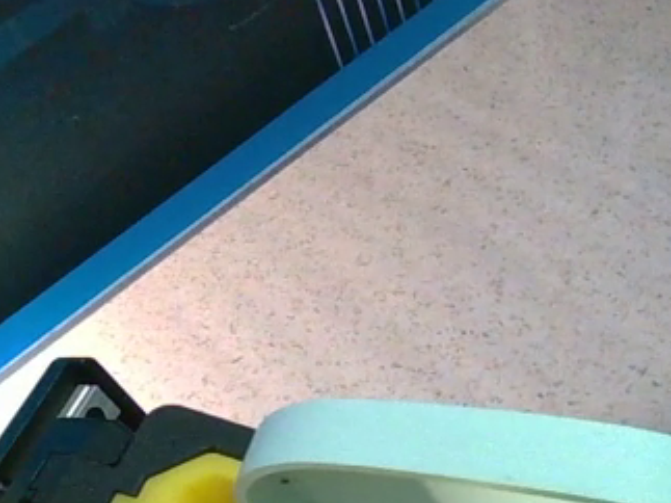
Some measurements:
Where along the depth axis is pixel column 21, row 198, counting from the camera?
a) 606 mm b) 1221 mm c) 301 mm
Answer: a) 606 mm
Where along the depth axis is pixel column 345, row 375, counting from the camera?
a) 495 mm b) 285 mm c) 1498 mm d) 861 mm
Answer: a) 495 mm
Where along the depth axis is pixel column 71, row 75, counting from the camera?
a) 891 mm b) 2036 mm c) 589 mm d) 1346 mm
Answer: c) 589 mm
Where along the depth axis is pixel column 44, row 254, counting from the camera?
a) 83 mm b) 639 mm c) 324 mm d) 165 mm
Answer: b) 639 mm
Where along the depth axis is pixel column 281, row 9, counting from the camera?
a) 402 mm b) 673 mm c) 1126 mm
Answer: b) 673 mm
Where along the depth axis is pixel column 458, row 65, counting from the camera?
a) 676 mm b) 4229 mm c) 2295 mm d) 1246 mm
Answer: a) 676 mm
